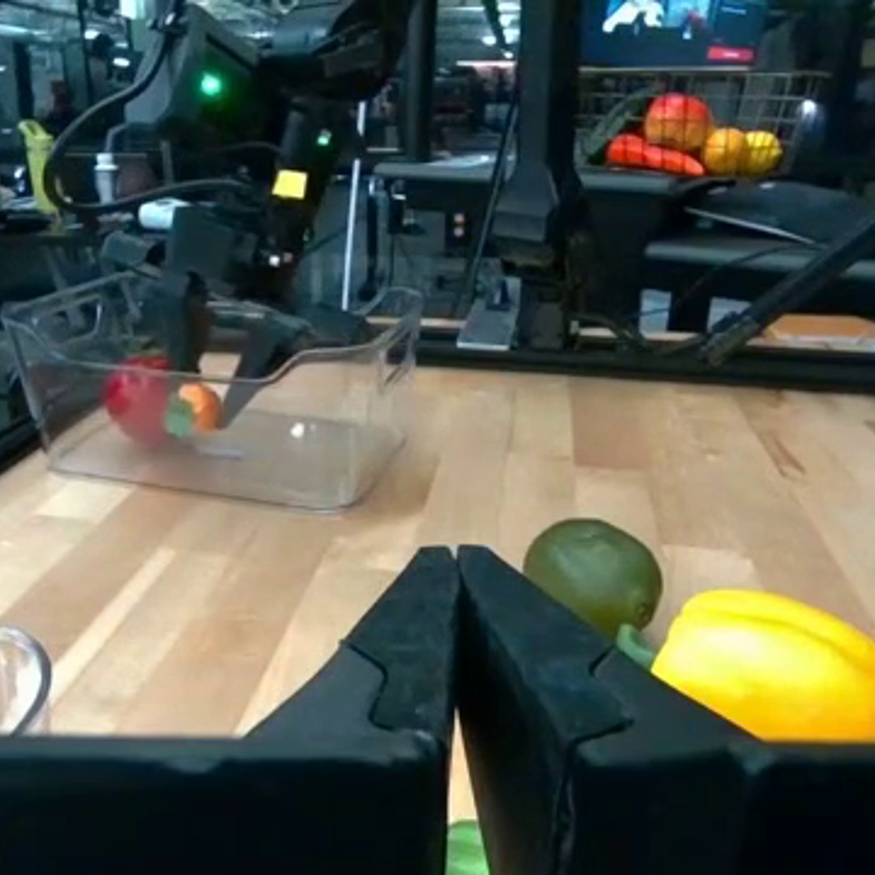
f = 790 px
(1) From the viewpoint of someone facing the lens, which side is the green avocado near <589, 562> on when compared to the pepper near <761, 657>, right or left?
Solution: right
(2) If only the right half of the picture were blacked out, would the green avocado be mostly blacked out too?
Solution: yes
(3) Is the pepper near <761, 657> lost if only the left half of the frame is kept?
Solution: yes
